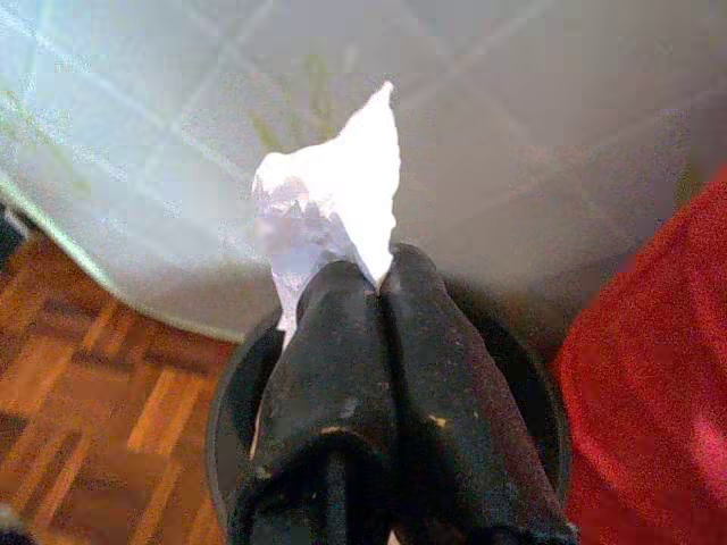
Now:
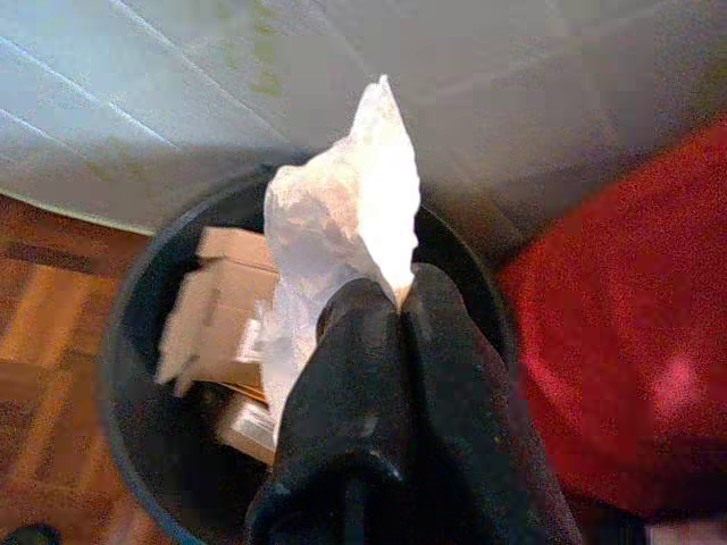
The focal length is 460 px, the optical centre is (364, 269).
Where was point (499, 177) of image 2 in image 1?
[537, 276]
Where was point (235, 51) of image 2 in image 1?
hidden
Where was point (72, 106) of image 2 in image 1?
[205, 240]
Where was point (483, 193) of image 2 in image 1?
[527, 291]
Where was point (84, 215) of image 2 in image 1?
[203, 327]
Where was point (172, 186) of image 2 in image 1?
[271, 299]
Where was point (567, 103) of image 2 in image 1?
[573, 210]
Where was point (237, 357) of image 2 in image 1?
hidden
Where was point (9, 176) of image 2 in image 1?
[154, 297]
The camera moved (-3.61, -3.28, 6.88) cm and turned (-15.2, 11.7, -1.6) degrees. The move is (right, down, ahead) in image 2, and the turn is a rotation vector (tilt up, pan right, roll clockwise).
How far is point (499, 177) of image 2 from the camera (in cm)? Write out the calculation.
Match in image 1: (537, 276)
Lens distortion: small
With the camera's turn undone = (537, 276) rotated by (15.2, -11.7, 1.6) degrees = (441, 158)
Shift in x = 441 − 499 = -58 px
Pixels from centre = 441 − 364 = 77 px
Depth = (focal length × move right − pixels from centre × move ahead) ÷ shift = (460 × (-3.61) − 77 × 6.88) ÷ (-58) = (-1660.6 − 529.76) ÷ (-58) = -2190.36 ÷ (-58) = 37.8 cm
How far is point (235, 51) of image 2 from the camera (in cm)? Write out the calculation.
Match in image 1: hidden, so can't triangulate
Depth by eye ≈ 27.9 cm
